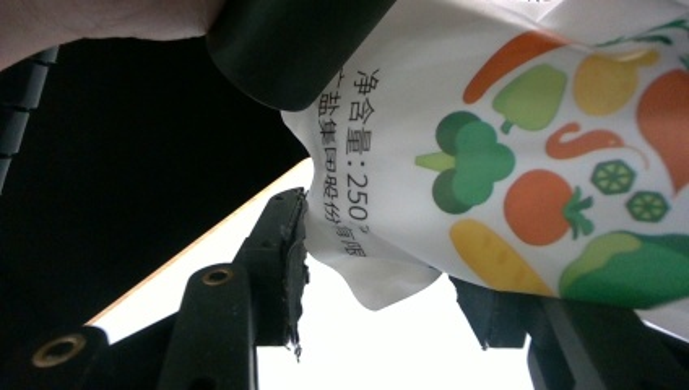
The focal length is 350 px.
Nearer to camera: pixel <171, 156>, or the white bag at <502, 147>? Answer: white bag at <502, 147>
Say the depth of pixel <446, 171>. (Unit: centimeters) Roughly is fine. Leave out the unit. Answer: 6
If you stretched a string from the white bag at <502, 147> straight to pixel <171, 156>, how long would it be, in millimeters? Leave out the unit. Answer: 757
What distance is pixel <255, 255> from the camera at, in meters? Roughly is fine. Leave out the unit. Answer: 0.07
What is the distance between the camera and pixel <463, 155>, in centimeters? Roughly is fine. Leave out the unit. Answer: 6
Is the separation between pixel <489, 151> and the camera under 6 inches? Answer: Yes.
